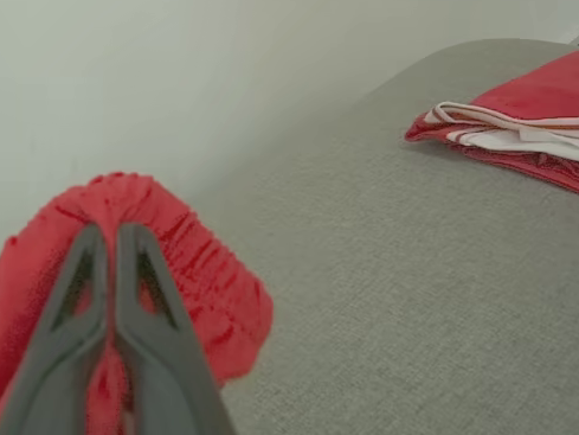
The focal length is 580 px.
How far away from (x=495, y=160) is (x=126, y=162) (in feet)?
0.930

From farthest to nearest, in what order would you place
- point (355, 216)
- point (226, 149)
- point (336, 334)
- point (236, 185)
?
point (226, 149) → point (236, 185) → point (355, 216) → point (336, 334)

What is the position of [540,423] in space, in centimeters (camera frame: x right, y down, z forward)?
(9.5, 8.1, 26.9)

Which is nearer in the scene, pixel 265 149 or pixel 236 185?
pixel 236 185

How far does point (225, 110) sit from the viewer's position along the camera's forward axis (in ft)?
1.931

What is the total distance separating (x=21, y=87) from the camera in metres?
0.403

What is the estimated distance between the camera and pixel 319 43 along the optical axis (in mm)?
666

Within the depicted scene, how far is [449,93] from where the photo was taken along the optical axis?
22.02 inches

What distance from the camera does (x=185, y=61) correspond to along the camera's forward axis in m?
0.524

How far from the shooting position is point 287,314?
31.9 centimetres

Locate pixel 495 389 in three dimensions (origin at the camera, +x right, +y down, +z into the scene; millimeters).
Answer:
(82, 72, 281)

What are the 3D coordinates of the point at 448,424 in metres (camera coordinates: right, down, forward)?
(0.061, 0.083, 0.266)

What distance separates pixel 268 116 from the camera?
64.3 cm

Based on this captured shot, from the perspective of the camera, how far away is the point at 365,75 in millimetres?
756

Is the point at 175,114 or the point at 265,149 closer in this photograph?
the point at 175,114

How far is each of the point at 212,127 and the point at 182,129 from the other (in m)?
0.039

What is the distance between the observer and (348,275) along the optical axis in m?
0.344

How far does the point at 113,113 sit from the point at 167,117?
0.064 m

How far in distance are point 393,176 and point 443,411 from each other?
0.654 feet

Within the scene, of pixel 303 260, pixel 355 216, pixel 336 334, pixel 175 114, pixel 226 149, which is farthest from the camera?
pixel 226 149

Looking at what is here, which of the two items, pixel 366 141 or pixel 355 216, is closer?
pixel 355 216

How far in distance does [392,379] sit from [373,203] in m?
0.149

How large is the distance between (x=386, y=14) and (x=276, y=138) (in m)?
0.220
